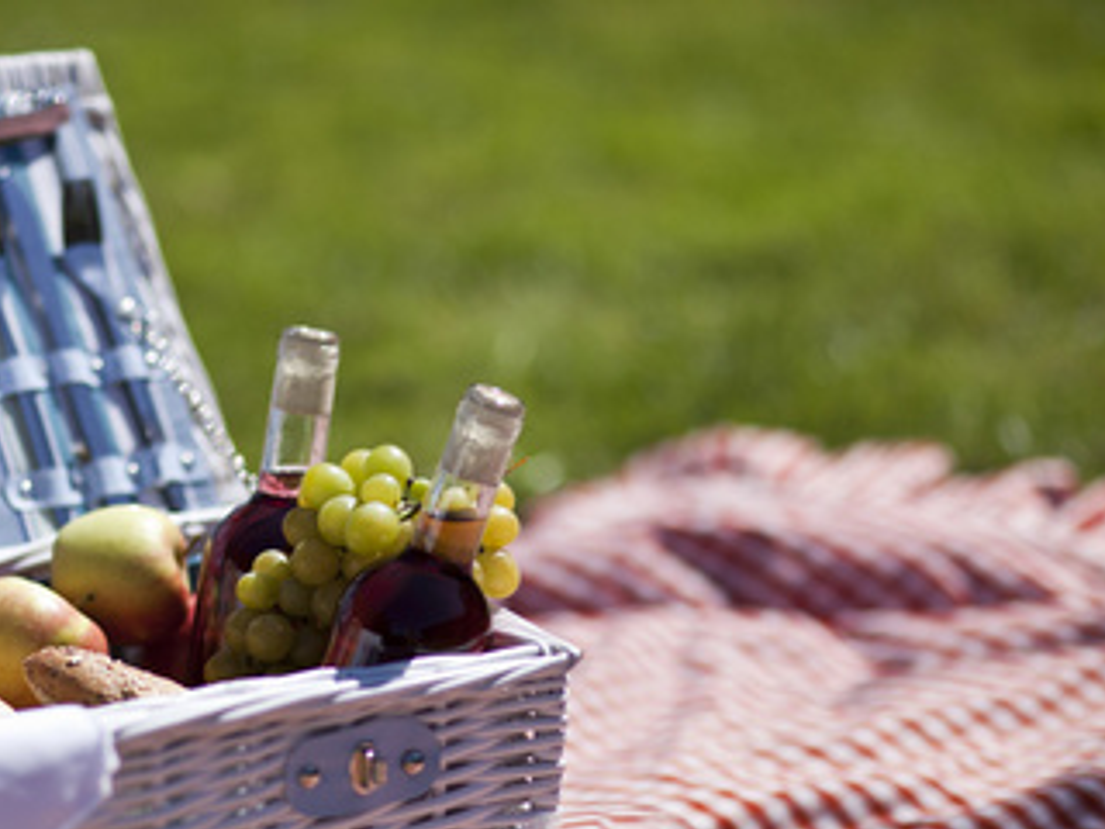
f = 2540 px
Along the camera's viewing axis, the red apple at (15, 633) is 1.252 meters out.
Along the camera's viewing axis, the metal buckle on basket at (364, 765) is 1.123 meters out.
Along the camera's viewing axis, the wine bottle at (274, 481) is 1.252 meters out.
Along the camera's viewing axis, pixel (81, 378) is 1.465 meters out.
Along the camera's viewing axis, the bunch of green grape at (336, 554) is 1.198 meters out.
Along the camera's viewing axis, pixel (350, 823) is 1.136 meters out.
